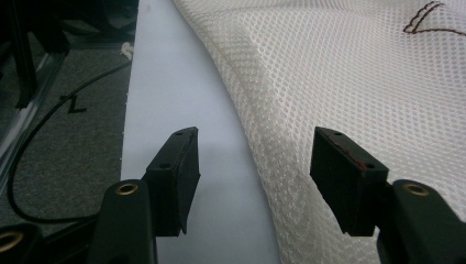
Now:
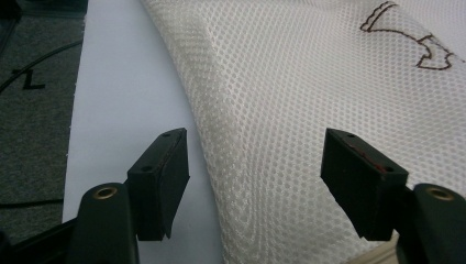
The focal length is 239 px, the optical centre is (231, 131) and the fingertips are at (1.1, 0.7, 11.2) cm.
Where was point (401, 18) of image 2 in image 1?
[451, 16]
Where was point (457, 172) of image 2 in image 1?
out of view
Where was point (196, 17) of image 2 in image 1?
[239, 26]
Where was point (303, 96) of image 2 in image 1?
[350, 99]
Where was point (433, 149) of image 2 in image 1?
out of view
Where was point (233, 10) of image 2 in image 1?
[274, 18]
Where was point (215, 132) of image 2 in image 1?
[266, 134]
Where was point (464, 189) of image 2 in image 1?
out of view
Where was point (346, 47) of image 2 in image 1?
[390, 50]
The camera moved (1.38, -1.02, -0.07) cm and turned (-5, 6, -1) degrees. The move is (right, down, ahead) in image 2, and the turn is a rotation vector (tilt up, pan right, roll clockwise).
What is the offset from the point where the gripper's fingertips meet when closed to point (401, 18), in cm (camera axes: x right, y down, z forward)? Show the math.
Same point in image 1: (451, 16)
Lens distortion: small
Without the rotation = (451, 16) rotated by (5, -6, 1) degrees = (419, 4)
Disparity in x = 419 − 401 = 18 px
Pixels from centre = 419 − 231 = 188 px
Depth = (focal length × move right − pixels from centre × move ahead) / disparity = (239 × 1.38 − 188 × (-0.07)) / 18 = (329.82 − (-13.16)) / 18 = 342.98 / 18 = 19.1 cm
Right of the camera ≈ 13.8 cm
Down from the camera ≈ -9.2 cm
From the fingertips = (right, down, depth) − fingertips = (13.8, -9.2, 19.1) − (1.1, 0.7, 11.2) = (12.7, -9.9, 7.9) cm
Between the fingers? no
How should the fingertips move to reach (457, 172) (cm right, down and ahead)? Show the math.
Same point in image 1: out of view, so can't triangulate
Depth by eye ≈ 13.8 cm
Right of the camera ≈ 13.2 cm
Down from the camera ≈ 2.4 cm
From the fingertips = (right, down, depth) − fingertips = (13.2, 2.4, 13.8) − (1.1, 0.7, 11.2) = (12.1, 1.7, 2.6) cm
Between the fingers? no
